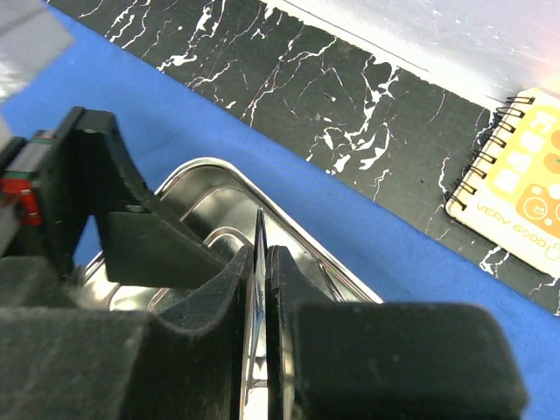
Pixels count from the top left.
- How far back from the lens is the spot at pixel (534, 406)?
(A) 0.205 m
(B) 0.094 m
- A
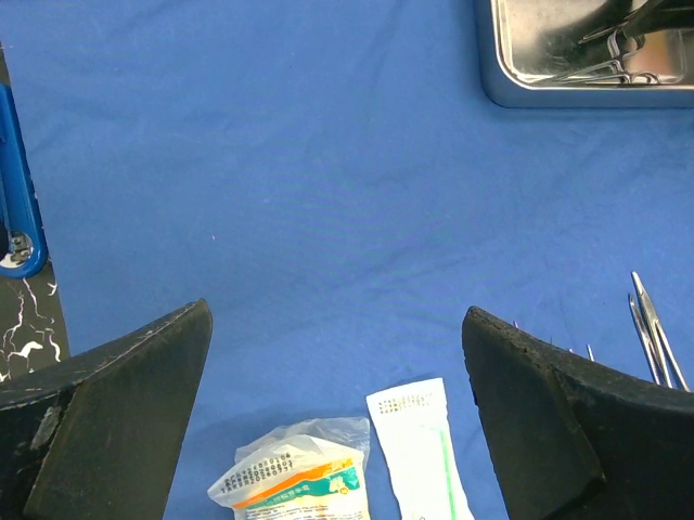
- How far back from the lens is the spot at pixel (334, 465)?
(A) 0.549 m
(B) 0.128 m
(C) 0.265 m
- C
